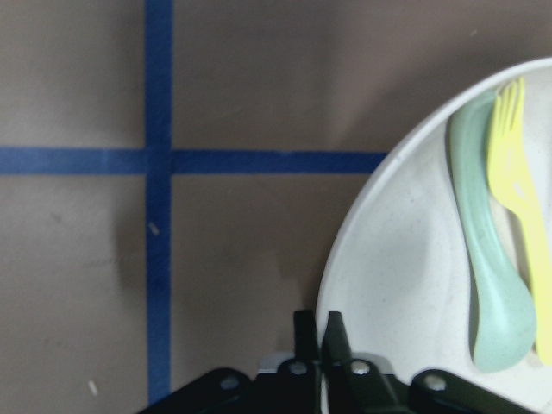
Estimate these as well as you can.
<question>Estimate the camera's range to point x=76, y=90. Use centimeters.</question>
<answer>roughly 15.0 cm</answer>
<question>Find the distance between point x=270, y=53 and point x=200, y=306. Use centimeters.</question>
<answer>roughly 11.7 cm</answer>
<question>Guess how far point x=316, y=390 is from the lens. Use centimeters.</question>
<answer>roughly 10.3 cm</answer>
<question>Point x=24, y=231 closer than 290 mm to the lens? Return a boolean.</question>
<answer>true</answer>
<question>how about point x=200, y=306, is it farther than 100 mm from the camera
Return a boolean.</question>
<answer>true</answer>
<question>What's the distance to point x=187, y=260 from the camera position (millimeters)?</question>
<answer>roughly 179 mm</answer>
